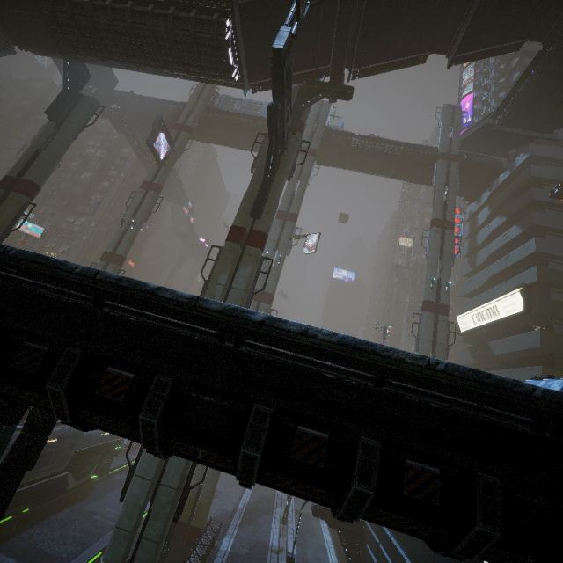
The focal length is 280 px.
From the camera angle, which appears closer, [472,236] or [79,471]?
[79,471]

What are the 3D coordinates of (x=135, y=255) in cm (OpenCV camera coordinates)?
(-3391, -604, 6556)

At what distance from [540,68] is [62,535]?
156ft

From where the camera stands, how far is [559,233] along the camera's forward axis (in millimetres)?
27047

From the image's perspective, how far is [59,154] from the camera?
1927 cm

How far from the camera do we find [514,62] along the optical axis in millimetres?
38219

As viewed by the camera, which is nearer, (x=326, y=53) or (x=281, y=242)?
(x=326, y=53)

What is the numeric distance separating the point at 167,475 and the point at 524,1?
32.9 metres

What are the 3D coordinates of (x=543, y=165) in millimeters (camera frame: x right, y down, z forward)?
(27934, -12347, 30047)

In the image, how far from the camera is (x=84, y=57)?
759 inches

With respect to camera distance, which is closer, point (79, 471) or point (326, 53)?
point (326, 53)

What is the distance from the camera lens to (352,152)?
36062 mm

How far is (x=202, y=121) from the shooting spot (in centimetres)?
3772

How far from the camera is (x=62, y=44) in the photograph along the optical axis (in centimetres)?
1873

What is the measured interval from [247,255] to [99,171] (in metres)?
56.5

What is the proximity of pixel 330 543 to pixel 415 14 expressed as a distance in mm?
41414

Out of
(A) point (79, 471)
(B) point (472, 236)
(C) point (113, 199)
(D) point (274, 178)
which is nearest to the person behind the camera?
(D) point (274, 178)

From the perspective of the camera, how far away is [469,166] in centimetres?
3341

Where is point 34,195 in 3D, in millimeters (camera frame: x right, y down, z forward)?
(-16038, -5575, 18297)

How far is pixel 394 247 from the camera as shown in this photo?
79375mm

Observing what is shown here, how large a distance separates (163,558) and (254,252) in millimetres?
19406

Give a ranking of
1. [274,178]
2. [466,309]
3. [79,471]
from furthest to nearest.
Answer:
[466,309]
[79,471]
[274,178]

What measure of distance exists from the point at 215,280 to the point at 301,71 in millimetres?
15674
